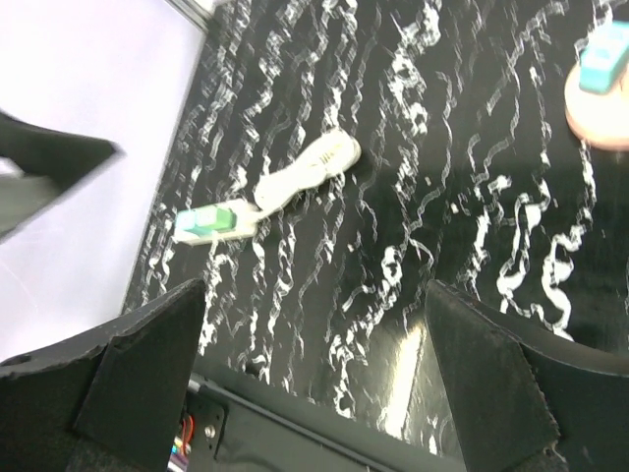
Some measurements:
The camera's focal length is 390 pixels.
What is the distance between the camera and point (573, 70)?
40.4 cm

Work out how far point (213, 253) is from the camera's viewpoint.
63.9 cm

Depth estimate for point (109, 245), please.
78.3 cm

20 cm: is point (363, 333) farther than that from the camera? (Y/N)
Y

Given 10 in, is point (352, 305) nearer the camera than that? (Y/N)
N

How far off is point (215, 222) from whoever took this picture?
56.8 cm

